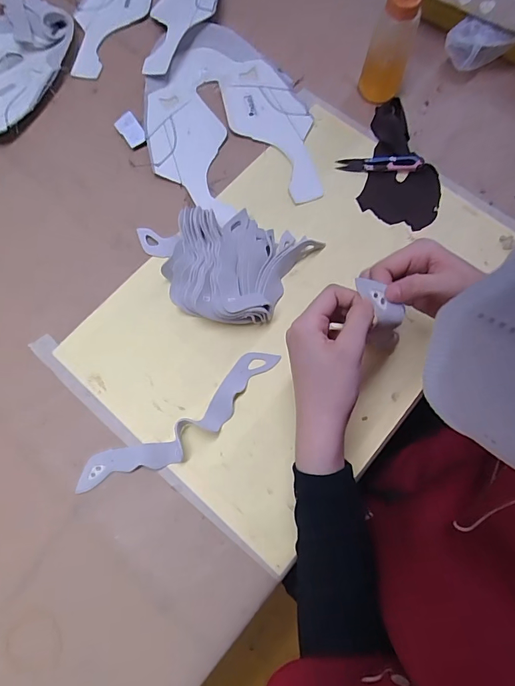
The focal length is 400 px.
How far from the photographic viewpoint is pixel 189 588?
0.355 meters

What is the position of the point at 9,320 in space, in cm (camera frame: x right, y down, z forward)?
(-26.4, -2.4, 43.0)

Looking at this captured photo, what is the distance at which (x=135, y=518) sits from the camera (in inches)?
14.73

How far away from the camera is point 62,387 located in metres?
0.411

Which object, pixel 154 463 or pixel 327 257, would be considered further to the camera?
pixel 327 257

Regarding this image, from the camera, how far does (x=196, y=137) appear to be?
1.650 feet

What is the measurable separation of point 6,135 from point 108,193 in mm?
150

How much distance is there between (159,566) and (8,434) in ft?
0.642

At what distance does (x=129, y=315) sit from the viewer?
0.431m

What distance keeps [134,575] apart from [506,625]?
29.4 centimetres

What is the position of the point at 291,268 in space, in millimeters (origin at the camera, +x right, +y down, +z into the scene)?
(37, -81, 441)

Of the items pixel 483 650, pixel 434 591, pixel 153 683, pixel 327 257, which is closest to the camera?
pixel 483 650

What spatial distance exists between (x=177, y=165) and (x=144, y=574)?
437 mm

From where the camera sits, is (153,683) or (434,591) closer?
(434,591)

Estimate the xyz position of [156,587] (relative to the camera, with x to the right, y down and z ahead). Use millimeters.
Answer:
(-90, 217, 358)

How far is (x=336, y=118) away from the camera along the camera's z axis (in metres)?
0.501

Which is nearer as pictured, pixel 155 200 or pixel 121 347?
pixel 121 347

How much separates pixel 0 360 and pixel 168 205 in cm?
24.5

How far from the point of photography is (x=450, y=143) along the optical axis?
489 mm

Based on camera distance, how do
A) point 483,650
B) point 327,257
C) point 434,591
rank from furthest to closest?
point 327,257, point 434,591, point 483,650

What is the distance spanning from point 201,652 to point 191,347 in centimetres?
26.9

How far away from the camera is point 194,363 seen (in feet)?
1.367

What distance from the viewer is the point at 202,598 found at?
0.352m
